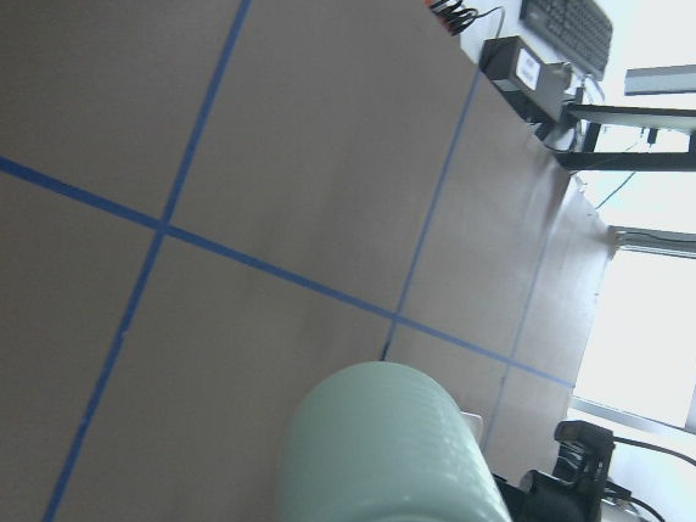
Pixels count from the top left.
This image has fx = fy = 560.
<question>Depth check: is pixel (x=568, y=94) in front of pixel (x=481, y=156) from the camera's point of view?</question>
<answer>Nope.</answer>
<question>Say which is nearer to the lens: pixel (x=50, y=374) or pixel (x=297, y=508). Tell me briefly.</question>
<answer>It looks like pixel (x=297, y=508) is nearer.</answer>
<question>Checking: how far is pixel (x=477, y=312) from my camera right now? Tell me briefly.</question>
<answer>That's 97.6 centimetres.</answer>
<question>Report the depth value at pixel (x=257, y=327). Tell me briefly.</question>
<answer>Depth: 63.2 centimetres.</answer>
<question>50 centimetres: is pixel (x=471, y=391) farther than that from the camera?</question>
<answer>Yep.</answer>
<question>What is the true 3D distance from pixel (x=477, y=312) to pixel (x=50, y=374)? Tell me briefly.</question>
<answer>About 68.8 centimetres, straight-line.</answer>
